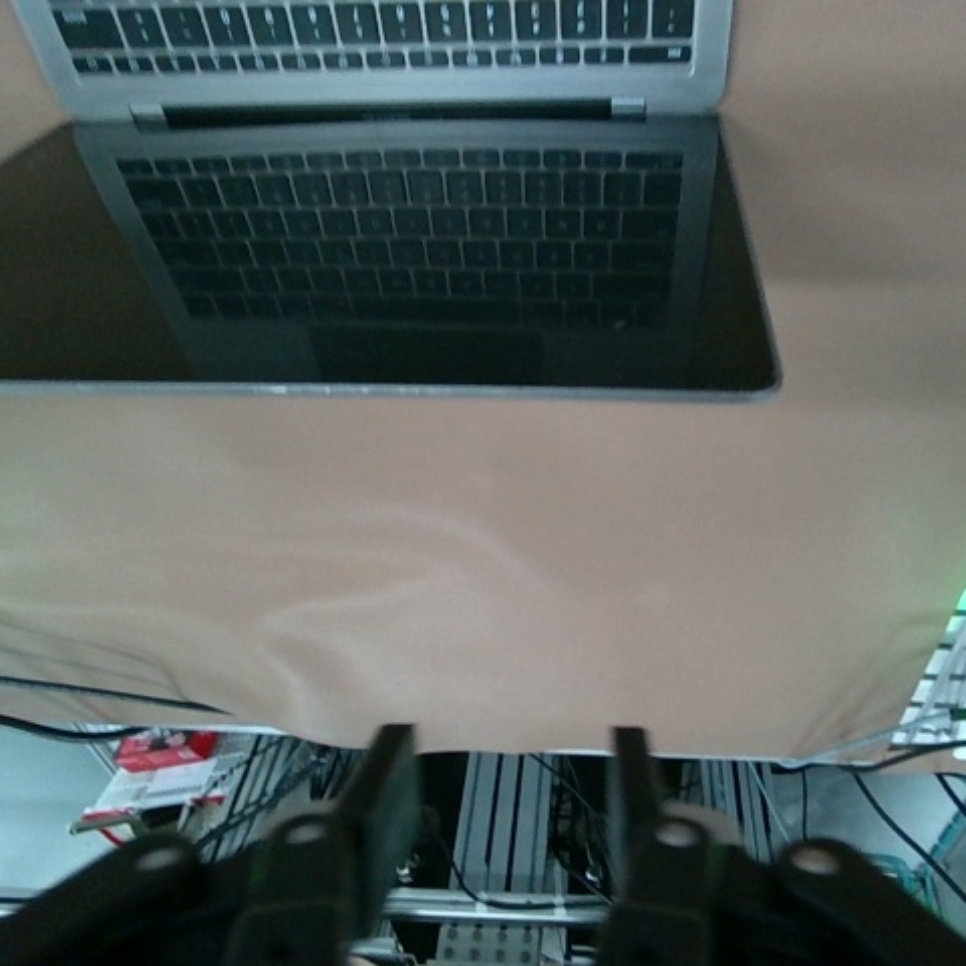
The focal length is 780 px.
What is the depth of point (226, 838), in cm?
129.4
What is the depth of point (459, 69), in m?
0.335
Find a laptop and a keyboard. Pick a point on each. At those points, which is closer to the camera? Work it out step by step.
Laptop: at (365, 196), depth ≈ 29.4 cm
Keyboard: at (498, 35), depth ≈ 32.5 cm
Depths: 29.4 < 32.5
Closer to the camera: laptop
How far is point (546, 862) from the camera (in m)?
1.272
